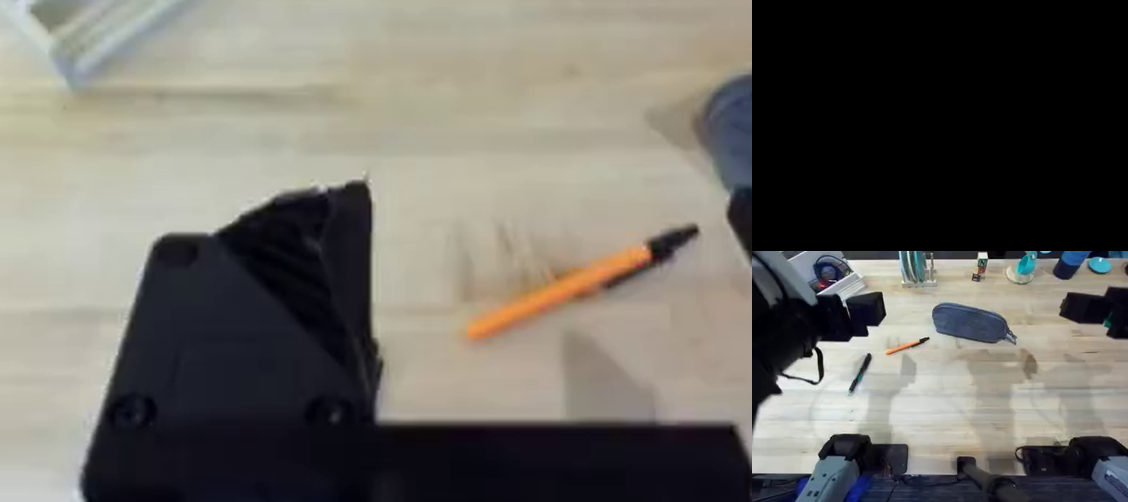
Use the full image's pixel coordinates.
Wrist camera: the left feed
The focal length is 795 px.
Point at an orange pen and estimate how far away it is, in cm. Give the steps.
Location: (578, 281)
Endpoints: (467, 330), (695, 235)
Span in pixels = √((695 - 467)² + (330 - 235)²) = 247 px
True span ≈ 14.2 cm
Depth = focal length × true span / span in pixels = 795 × 14.2 / 247 = 45.7 cm
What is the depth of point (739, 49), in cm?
50.8
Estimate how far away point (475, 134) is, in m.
0.482
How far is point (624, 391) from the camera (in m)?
0.418
